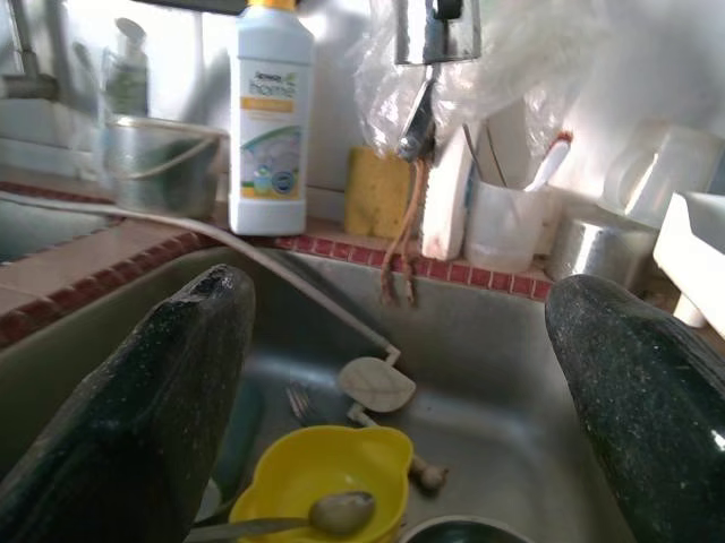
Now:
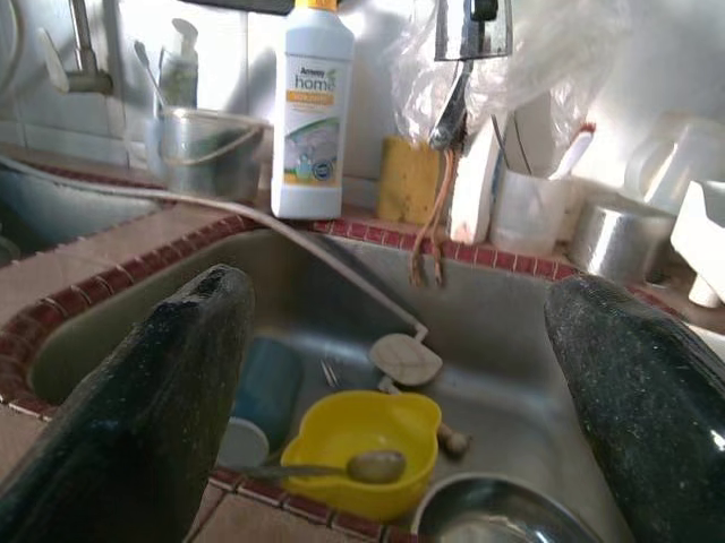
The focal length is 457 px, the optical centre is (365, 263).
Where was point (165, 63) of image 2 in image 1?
[111, 67]
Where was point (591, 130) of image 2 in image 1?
[568, 139]
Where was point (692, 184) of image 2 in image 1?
[675, 196]
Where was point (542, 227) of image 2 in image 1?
[518, 242]
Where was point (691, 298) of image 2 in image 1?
[676, 315]
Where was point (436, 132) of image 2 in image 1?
[404, 142]
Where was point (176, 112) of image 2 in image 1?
[121, 121]
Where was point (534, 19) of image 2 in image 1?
[505, 20]
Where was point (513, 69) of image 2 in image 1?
[484, 74]
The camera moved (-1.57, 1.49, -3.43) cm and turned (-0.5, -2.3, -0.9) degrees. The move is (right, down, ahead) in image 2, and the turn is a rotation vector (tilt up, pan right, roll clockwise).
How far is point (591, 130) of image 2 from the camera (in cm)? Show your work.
Same point in image 1: (568, 139)
Lens distortion: small
With the camera's turn undone = (568, 139) rotated by (0.5, 2.3, 0.9) degrees = (593, 136)
Disparity in y = 136 − 130 = 6 px, too small to triangulate
Depth by eye ≈ 39.6 cm
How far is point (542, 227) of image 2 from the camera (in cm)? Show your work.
Same point in image 1: (518, 242)
Lens distortion: small
With the camera's turn undone = (518, 242) rotated by (0.5, 2.3, 0.9) degrees = (539, 240)
Disparity in y = 240 − 227 = 13 px
Pixels from centre = 240 − 263 = -23 px
Depth = (focal length × move down − pixels from centre × move ahead) / disparity = (457 × 1.49 − (-23) × (-3.43)) / 13 = (680.93 − 78.89) / 13 = 602.04 / 13 = 46.3 cm
